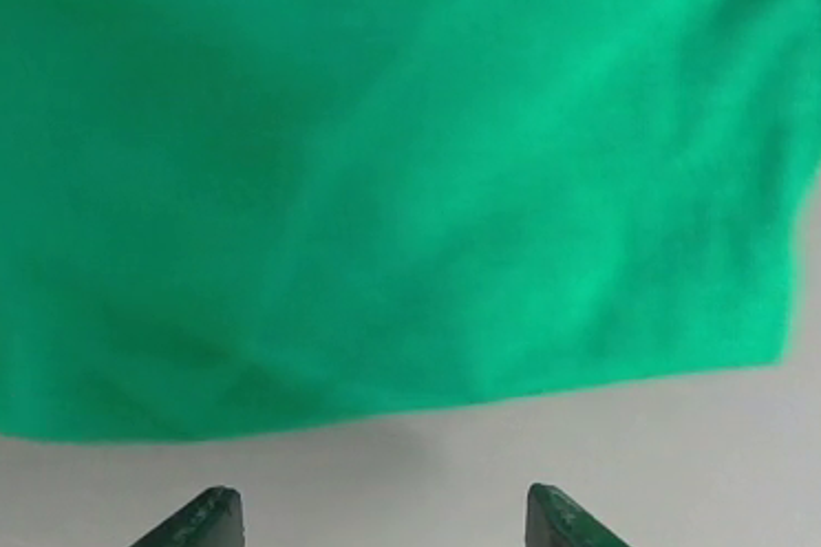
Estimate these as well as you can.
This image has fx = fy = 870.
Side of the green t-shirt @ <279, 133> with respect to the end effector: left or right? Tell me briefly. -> From what I can see, left.
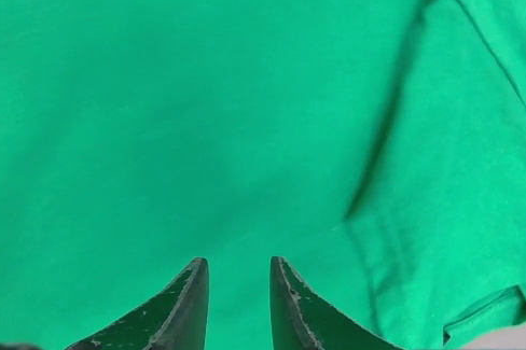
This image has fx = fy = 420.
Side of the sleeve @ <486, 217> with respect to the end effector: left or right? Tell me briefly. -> From what I can see, right.
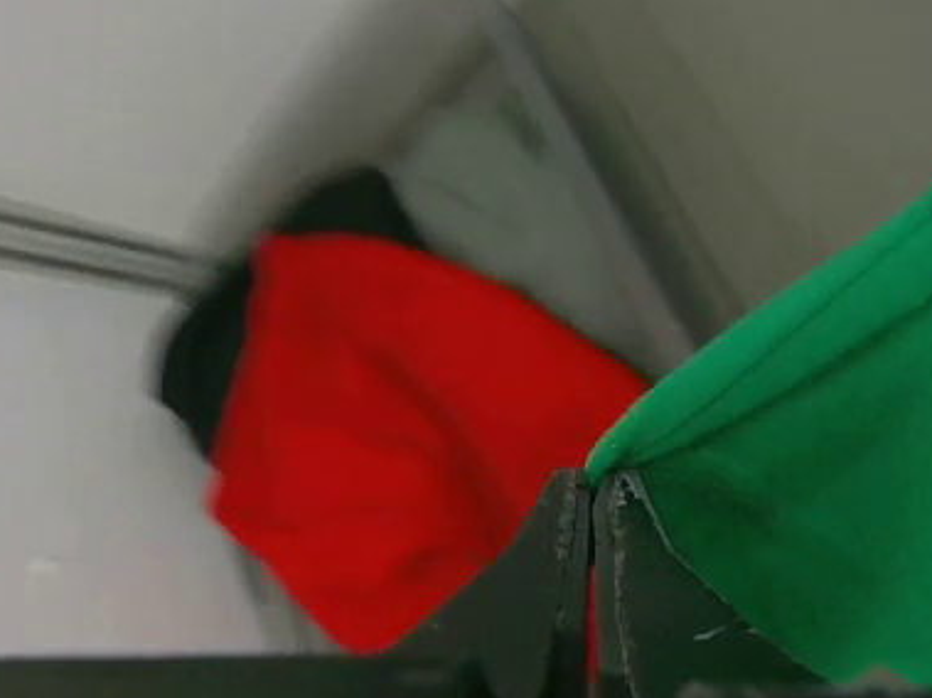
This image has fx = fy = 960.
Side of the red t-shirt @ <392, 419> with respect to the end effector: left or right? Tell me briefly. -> From what I can see, left.
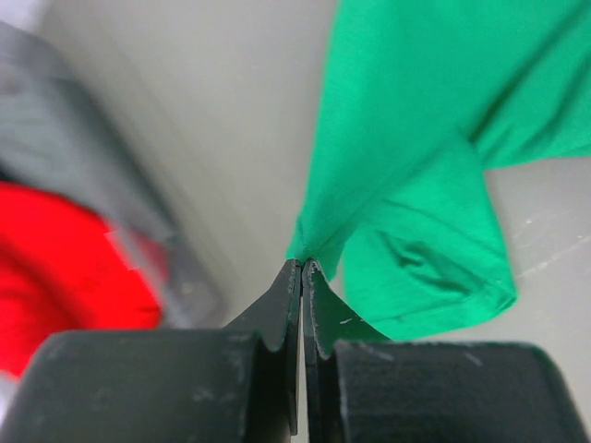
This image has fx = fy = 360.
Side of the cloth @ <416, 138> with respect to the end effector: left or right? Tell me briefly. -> From what I can see, right.
